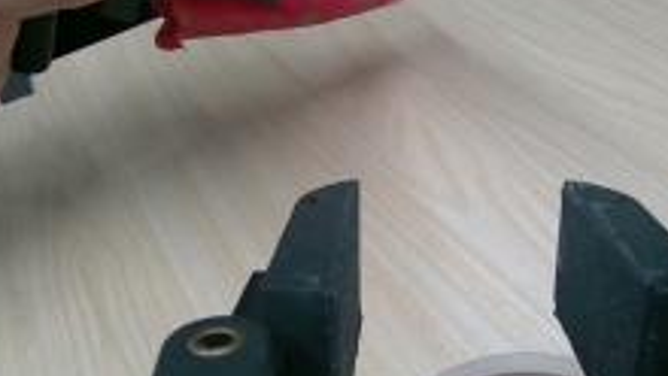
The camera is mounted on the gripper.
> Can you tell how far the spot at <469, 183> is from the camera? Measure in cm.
32.4 centimetres, roughly.
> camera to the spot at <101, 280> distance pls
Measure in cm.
About 32.9 centimetres.
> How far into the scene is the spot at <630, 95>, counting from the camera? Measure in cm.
That's 34.6 centimetres.
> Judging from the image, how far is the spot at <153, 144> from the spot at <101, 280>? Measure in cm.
9.8 centimetres or so.
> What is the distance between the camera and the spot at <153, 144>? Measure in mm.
Estimated at 398 millimetres.
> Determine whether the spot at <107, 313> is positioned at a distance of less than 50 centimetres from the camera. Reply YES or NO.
YES.
